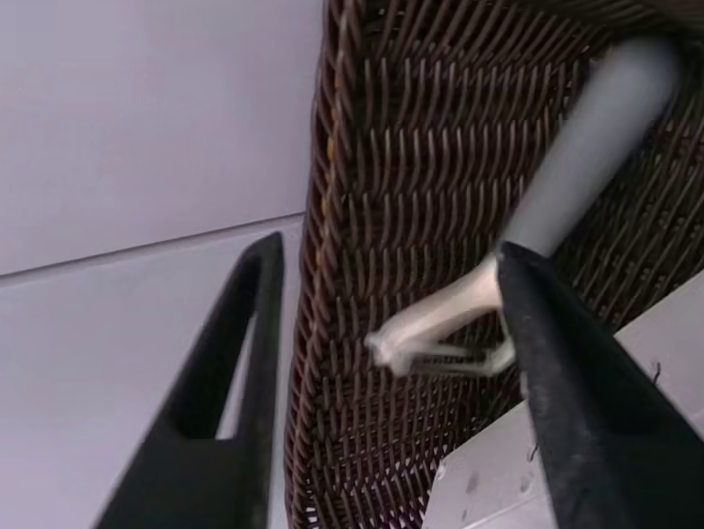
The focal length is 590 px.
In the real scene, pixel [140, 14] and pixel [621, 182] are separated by 17 centimeters, point to point.
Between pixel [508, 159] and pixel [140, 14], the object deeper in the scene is pixel [508, 159].
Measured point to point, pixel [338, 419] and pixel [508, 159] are 13 centimeters apart.
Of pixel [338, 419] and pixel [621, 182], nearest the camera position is pixel [621, 182].
